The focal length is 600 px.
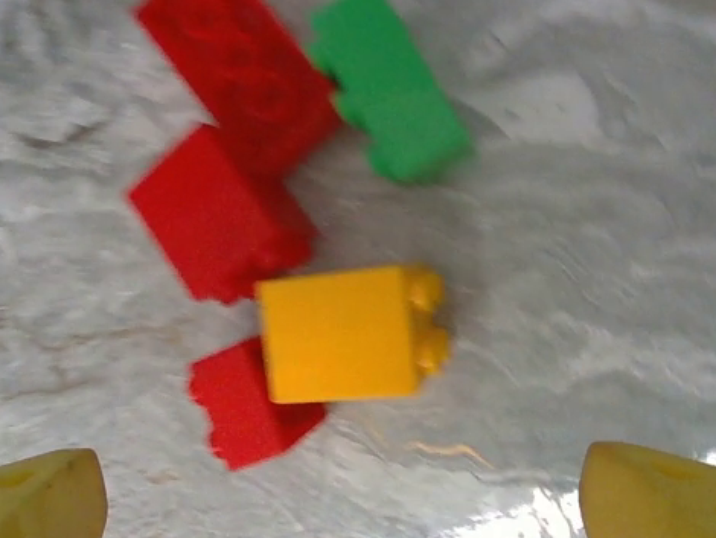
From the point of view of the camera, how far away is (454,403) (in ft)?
0.567

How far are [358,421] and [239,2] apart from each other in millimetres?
127

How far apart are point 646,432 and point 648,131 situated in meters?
0.078

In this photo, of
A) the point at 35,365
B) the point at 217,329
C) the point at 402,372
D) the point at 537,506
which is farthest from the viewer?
the point at 35,365

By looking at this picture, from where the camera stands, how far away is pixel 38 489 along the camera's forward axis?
0.249 feet

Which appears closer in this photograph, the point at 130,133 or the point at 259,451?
the point at 259,451

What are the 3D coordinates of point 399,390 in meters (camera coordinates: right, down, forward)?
(0.010, 0.030, 0.146)

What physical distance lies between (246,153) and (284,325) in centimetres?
5.0

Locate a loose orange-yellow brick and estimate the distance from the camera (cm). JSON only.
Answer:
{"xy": [351, 334], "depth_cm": 14.8}

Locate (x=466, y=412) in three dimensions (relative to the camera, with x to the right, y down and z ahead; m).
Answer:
(0.031, 0.041, 0.172)

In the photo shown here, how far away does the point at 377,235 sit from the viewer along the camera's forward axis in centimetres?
17.7

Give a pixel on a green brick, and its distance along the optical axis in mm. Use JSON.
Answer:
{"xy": [383, 80], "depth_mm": 142}

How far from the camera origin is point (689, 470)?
8.1 cm

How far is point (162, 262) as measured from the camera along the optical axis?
199mm

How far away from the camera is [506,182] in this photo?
166mm

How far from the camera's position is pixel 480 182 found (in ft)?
0.550

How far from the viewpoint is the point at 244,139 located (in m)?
0.165

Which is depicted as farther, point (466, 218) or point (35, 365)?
point (35, 365)
